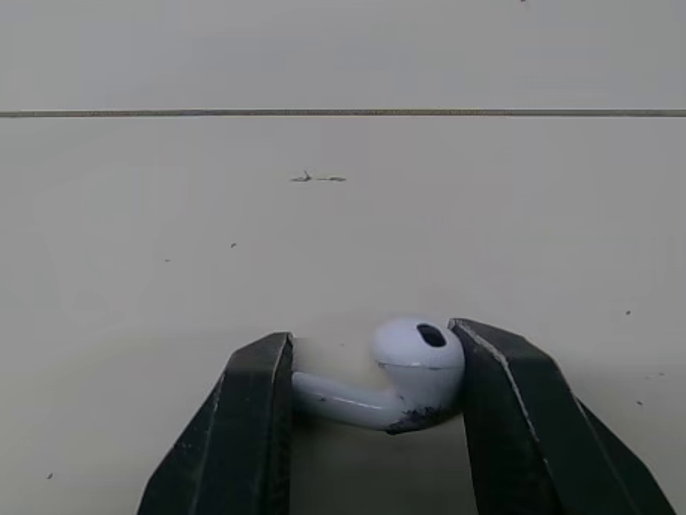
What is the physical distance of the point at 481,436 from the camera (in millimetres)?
80

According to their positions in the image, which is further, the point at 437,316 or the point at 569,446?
the point at 437,316

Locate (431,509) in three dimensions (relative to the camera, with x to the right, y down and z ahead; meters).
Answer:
(0.014, 0.039, 0.088)

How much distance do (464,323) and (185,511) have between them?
5.5cm

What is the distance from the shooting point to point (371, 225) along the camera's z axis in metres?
0.121

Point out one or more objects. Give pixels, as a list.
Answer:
- table (66,227)

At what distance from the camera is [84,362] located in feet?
0.329

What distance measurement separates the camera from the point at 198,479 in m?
0.062

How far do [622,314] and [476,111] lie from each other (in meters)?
0.060

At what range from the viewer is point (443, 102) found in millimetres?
145

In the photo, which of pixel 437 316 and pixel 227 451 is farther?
pixel 437 316

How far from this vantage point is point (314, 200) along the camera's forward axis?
0.409 ft

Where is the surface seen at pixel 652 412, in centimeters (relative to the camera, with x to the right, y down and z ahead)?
(5.2, 2.6, 9.7)

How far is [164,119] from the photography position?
0.139 m

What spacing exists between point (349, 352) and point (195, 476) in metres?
0.044

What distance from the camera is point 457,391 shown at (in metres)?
0.089

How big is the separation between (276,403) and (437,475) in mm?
33
